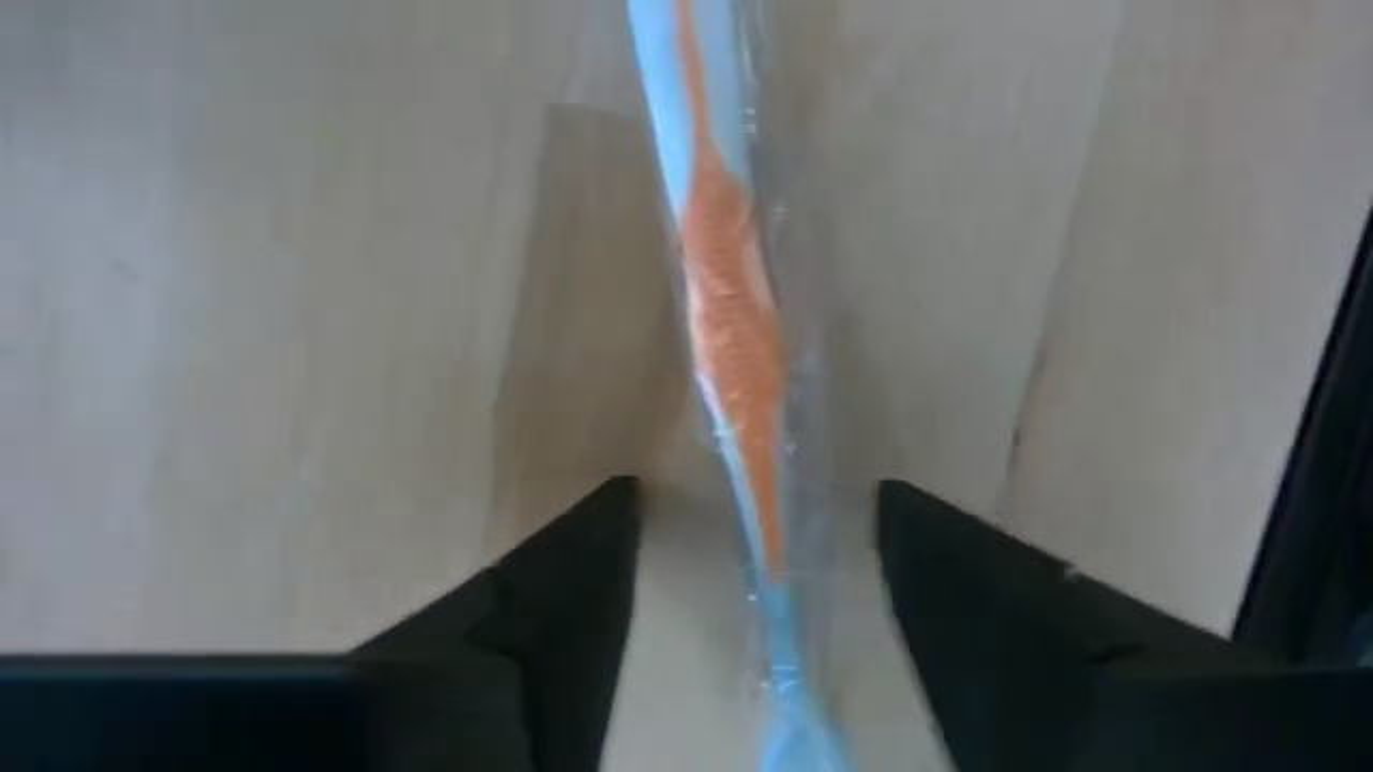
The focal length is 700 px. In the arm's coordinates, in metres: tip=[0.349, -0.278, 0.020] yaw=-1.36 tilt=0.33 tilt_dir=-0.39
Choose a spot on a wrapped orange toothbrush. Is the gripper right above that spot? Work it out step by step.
Wrapped orange toothbrush: pixel (730, 367)
Spot straight below the gripper: (755, 513)
Gap right in the image ≈ -0.007 m
Gap up in the image ≈ 0.024 m
Image right, in the arm's axes = (cos(yaw), sin(yaw)) = (cos(-1.36), sin(-1.36)) = (0.209, -0.978)
Image up, in the arm's axes = (-sin(yaw), cos(yaw)) = (0.978, 0.209)
Move = gap right × image right + gap up × image up = -0.007 × (0.209, -0.978) + 0.024 × (0.978, 0.209) = (0.022, 0.012) m
Target = tip + move = (0.349, -0.278) + (0.022, 0.012) = (0.371, -0.266) m
Distance to move = √(0.022² + 0.012²) = 0.025 m
Lined up (within 0.02 m)? 0.025 ≥ 0.02, so no
